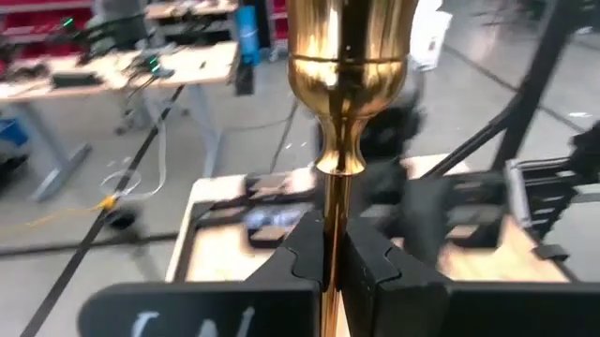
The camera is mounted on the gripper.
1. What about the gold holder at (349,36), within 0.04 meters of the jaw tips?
no
